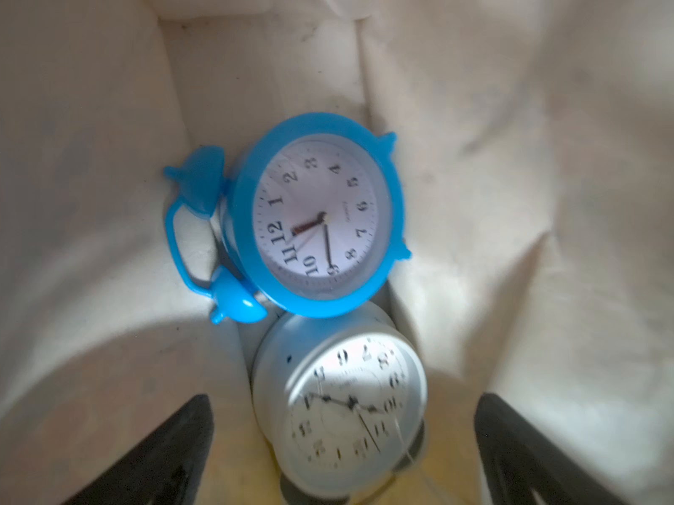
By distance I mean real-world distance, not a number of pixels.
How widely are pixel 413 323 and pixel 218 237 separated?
0.137 m

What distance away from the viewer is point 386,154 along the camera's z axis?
16.6cm

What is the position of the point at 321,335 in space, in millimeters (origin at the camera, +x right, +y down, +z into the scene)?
(-9, 46, 168)

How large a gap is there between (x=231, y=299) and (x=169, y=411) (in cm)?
7.1

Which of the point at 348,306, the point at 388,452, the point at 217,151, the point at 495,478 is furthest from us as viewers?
the point at 388,452

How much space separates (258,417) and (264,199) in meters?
0.128

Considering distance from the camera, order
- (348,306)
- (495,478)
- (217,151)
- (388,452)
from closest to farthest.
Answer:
1. (495,478)
2. (217,151)
3. (348,306)
4. (388,452)

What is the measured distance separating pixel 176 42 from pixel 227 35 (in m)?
0.027

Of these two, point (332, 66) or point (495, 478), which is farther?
point (332, 66)

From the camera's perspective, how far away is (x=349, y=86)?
192 millimetres

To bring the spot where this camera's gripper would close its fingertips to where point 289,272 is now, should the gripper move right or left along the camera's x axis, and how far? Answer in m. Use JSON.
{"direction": "left", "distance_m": 0.028}

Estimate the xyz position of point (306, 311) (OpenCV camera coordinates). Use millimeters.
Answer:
(-16, 31, 158)

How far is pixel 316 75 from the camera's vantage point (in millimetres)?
183

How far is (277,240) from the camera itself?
6.21 inches

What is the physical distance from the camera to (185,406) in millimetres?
87

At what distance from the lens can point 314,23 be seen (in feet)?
0.582

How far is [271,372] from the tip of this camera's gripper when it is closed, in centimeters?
8.8

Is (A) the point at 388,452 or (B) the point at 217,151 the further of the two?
(A) the point at 388,452

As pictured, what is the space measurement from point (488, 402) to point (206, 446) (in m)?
0.092

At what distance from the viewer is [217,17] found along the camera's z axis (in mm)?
158

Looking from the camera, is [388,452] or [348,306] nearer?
[348,306]

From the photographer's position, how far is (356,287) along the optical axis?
0.173m

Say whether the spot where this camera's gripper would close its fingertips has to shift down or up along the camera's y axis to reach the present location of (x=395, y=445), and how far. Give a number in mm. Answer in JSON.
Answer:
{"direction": "down", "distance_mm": 73}

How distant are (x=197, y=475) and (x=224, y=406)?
0.095 metres

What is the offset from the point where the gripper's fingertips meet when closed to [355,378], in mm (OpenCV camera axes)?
(10, 24, 83)

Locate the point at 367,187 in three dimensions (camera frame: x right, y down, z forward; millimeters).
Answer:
(19, -37, 173)

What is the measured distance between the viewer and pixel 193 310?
0.166 m
